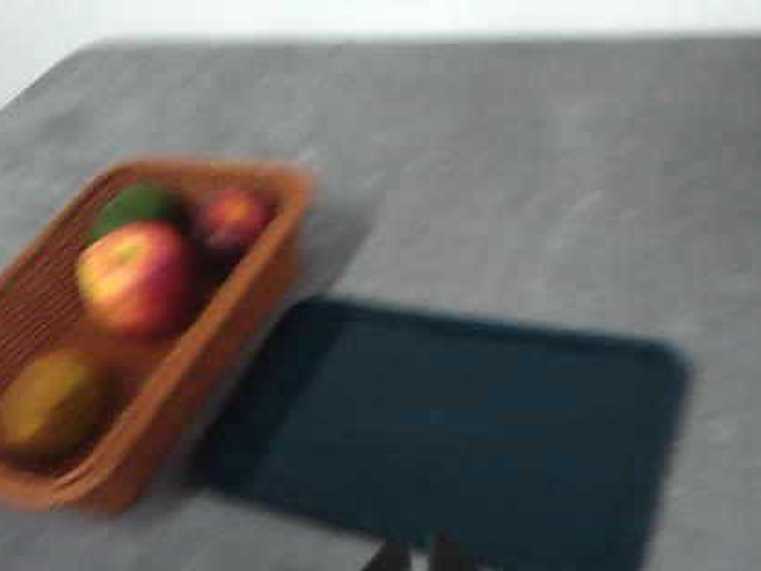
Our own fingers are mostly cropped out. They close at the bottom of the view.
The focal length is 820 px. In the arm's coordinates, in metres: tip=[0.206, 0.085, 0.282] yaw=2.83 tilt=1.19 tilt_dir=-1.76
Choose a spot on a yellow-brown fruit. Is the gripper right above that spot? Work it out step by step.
Yellow-brown fruit: at (48, 405)
Spot straight below the gripper: below the picture
Error right in the picture ≈ -0.277 m
Error up in the picture ≈ 0.264 m
Picture right, in the arm's axes = (cos(yaw), sin(yaw)) = (cos(2.83), sin(2.83)) = (-0.952, 0.307)
Picture up, in the arm's axes = (-sin(yaw), cos(yaw)) = (-0.307, -0.952)
Move = error right · picture right + error up · picture up = -0.277 · (-0.952, 0.307) + 0.264 · (-0.307, -0.952) = (0.183, -0.336) m
Goal = tip + move = (0.206, 0.085) + (0.183, -0.336) = (0.389, -0.251) m
Distance to move = √(0.183² + (-0.336)²) = 0.383 m
Lined up (within 0.02 m)? 0.383 ≥ 0.02, so no
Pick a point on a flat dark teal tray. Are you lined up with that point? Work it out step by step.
Flat dark teal tray: at (454, 430)
Spot straight below the gripper: below the picture
Error right in the picture ≈ -0.046 m
Error up in the picture ≈ 0.243 m
Picture right, in the arm's axes = (cos(yaw), sin(yaw)) = (cos(2.83), sin(2.83)) = (-0.952, 0.307)
Picture up, in the arm's axes = (-sin(yaw), cos(yaw)) = (-0.307, -0.952)
Move = error right · picture right + error up · picture up = -0.046 · (-0.952, 0.307) + 0.243 · (-0.307, -0.952) = (-0.031, -0.245) m
Goal = tip + move = (0.206, 0.085) + (-0.031, -0.245) = (0.175, -0.160) m
Distance to move = √((-0.031)² + (-0.245)²) = 0.247 m
Lined up (within 0.02 m)? 0.247 ≥ 0.02, so no
